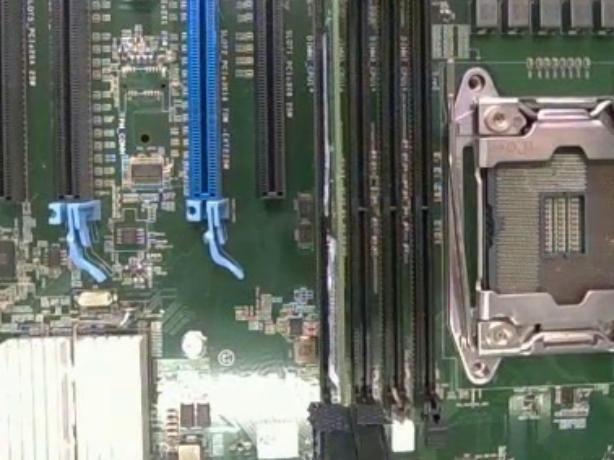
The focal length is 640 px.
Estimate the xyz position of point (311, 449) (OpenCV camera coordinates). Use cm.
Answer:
(0.1, 7.1, 21.4)

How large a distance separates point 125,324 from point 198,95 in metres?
0.077

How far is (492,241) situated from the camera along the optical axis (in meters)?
0.209

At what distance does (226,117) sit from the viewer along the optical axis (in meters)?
0.205

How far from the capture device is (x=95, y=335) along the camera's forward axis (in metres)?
0.208

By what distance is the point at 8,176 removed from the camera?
0.195 metres

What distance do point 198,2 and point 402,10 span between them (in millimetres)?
65

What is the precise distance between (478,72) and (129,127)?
0.377 ft

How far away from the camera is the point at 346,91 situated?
20.5cm

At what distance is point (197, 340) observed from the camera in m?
0.210

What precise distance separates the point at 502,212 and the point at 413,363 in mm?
57

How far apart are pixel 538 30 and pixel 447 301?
94 mm

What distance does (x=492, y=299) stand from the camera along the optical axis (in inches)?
8.18

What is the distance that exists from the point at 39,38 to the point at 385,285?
0.446 feet

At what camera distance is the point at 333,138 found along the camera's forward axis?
0.598 ft

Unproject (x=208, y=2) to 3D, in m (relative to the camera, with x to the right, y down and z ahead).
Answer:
(-0.030, -0.070, 0.194)

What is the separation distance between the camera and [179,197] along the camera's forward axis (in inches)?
8.12

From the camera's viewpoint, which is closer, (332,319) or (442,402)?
(332,319)

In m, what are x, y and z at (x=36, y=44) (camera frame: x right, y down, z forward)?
(-0.086, -0.059, 0.200)
